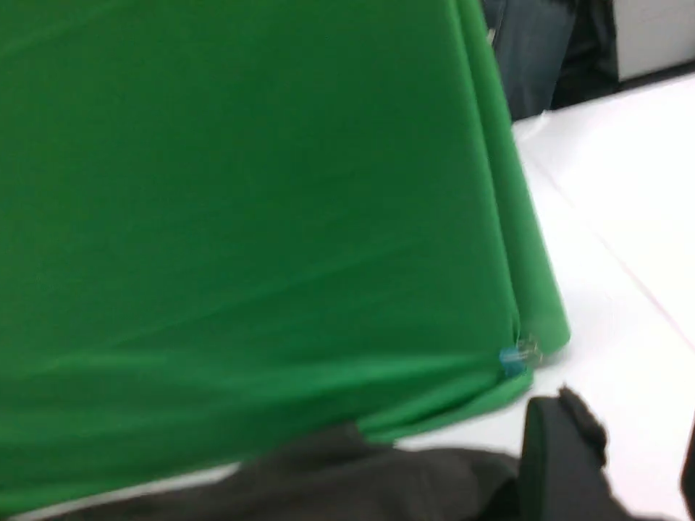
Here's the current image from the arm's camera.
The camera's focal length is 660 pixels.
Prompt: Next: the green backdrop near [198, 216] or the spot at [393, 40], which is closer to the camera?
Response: The spot at [393, 40]

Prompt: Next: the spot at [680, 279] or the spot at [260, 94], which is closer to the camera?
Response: The spot at [260, 94]

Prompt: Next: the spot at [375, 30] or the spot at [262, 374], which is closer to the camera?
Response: The spot at [375, 30]

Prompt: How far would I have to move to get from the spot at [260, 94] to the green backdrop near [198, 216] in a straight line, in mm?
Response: Around 119 mm

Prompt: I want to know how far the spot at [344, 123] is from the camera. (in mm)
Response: Around 516 mm

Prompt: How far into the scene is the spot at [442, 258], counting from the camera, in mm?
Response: Around 580 mm

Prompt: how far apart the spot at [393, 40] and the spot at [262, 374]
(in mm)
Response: Around 334 mm

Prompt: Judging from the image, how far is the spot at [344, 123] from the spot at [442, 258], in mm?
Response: Around 151 mm

